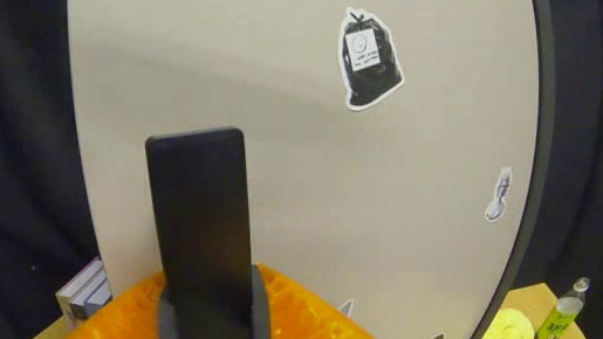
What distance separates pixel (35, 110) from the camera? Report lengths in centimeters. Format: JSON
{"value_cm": 58.1}
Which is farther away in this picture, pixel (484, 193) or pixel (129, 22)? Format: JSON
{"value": "pixel (484, 193)"}
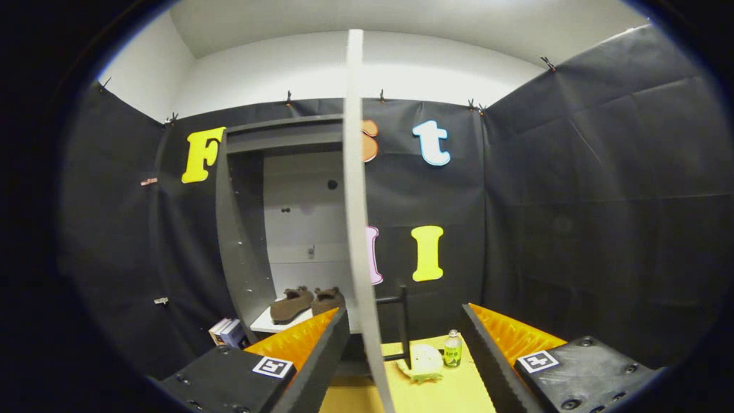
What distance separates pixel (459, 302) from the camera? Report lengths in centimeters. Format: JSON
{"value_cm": 113.3}
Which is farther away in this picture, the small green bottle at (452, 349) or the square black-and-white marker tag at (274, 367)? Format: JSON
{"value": "small green bottle"}
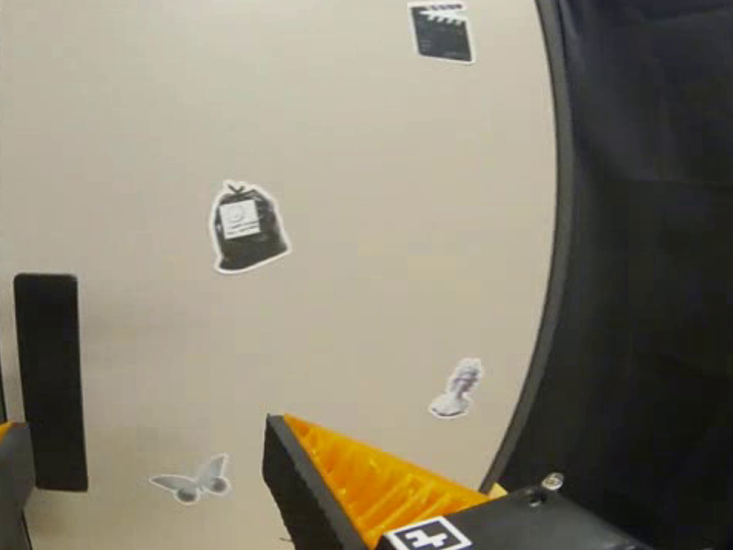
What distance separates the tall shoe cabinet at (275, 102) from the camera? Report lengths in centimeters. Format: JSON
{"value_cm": 24.3}
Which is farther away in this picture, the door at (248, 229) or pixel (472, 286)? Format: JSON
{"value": "pixel (472, 286)"}
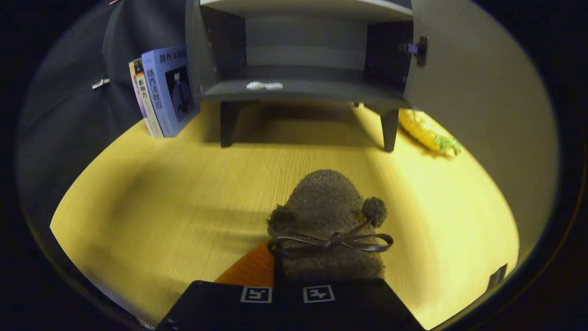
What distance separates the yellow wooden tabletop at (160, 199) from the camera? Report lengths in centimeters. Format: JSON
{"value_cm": 11.3}
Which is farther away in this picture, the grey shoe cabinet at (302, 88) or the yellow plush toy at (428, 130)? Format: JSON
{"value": "yellow plush toy"}
